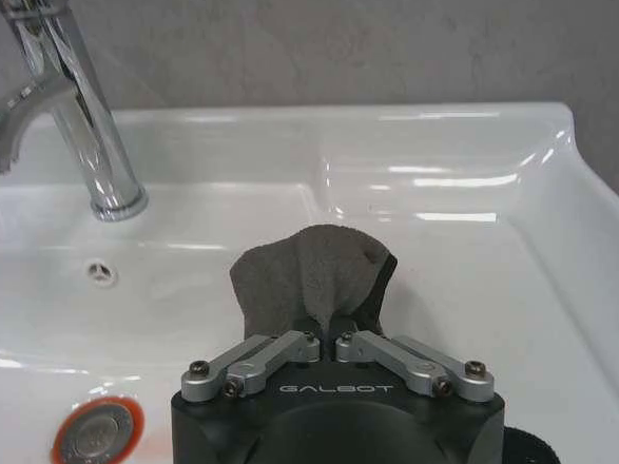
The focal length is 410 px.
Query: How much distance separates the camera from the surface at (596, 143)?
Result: Around 15.9 inches.
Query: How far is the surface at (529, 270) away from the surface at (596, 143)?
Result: About 6.9 inches.
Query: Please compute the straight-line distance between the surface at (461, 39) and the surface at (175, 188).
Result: My estimate is 11.5 inches.
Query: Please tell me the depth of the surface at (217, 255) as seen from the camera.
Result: Its depth is about 13.4 inches.
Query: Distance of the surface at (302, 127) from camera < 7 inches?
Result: No
